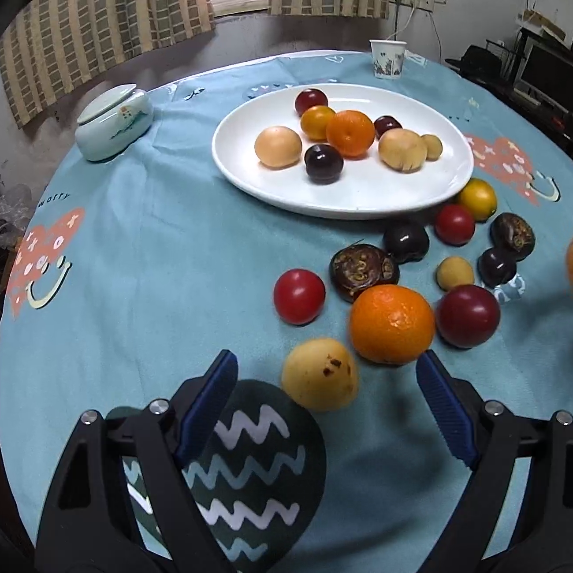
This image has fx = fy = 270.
Operator: Treating the image as a 2D array with row 0 at the bottom, is the yellow pear-like fruit seen at (320, 373) in a higher-numbered row than the paper cup?
Robot: no
Operator: Suppose a person claims the yellow pear-like fruit seen at (320, 373) is closer to the lens than the paper cup. Is that person wrong or right?
Robot: right
Operator: If the camera focused exactly on the paper cup, would the orange seen at (392, 324) be blurred because it lies in front of the focus or behind the focus?
Robot: in front of the focus
Operator: A horizontal line sweeps up the photo from the bottom edge. Which of the orange seen at (392, 324) or the paper cup does it touch first?
Robot: the orange
